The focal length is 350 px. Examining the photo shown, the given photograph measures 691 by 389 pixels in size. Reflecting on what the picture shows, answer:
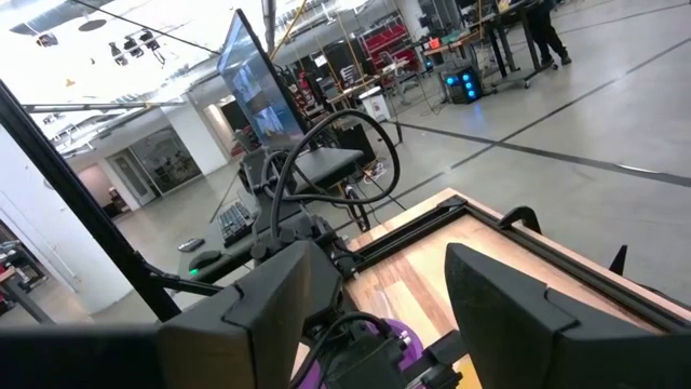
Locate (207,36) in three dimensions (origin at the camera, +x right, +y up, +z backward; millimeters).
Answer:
(-1786, 2071, -4521)

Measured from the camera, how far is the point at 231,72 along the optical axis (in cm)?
133.1

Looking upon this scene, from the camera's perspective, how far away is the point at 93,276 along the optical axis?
3765 millimetres

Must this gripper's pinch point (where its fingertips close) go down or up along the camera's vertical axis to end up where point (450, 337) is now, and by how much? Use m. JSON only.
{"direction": "down", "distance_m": 0.101}

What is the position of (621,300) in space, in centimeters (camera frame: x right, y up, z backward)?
(37.5, -14.2, -47.7)

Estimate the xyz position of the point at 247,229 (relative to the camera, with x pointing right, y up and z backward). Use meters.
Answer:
(-0.353, -0.117, -1.262)

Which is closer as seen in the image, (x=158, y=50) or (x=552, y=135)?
(x=552, y=135)

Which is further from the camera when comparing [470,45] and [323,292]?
[470,45]

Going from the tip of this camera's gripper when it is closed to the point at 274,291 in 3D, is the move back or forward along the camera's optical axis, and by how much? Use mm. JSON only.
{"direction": "back", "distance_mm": 37}

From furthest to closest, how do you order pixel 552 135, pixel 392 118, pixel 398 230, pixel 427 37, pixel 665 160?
pixel 392 118 > pixel 427 37 > pixel 552 135 > pixel 665 160 > pixel 398 230

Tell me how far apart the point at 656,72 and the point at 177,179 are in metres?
6.069

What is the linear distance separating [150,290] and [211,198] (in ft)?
13.858

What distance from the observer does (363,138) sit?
4186mm

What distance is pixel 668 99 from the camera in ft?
8.568

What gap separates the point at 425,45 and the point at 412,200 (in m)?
3.125

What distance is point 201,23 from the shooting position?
14.395ft

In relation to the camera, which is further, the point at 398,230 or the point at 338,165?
the point at 338,165

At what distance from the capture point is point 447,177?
3.169m

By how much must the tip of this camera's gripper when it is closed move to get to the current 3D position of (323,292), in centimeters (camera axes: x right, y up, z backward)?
(-2.8, -5.3, -15.4)

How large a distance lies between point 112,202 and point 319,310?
6.191 m

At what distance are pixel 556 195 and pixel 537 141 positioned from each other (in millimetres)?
941

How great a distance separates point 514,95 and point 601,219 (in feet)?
9.521

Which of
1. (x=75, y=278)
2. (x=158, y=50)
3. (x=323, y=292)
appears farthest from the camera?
(x=158, y=50)

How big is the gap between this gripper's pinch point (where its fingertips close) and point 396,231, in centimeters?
80.6

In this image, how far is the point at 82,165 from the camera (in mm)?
5096

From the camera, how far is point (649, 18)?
4.516 metres

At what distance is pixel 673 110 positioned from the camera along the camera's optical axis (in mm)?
2467
